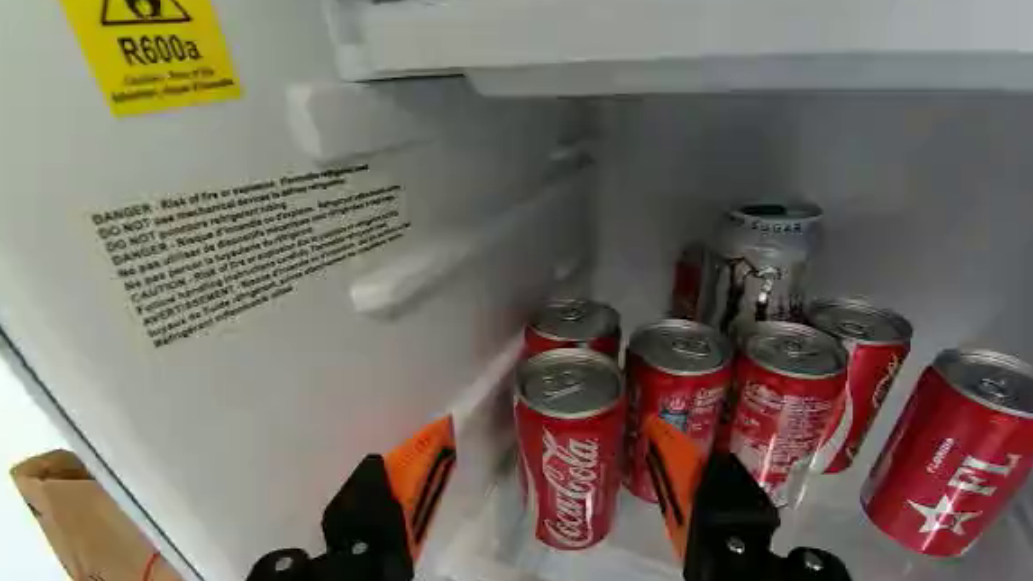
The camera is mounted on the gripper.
- If the silver can seen at (x=768, y=275) started tipping sideways toward the yellow warning sticker seen at (x=137, y=13), which side of the silver can seen at (x=768, y=275), right or left as the camera sees it, would need a brace? Return JSON.
- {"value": "left"}
- If you tore the picture into two strips with a vertical tear separating the yellow warning sticker seen at (x=137, y=13) from the silver can seen at (x=768, y=275), which strip would the silver can seen at (x=768, y=275) be on, the right or left strip? Return JSON.
- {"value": "right"}
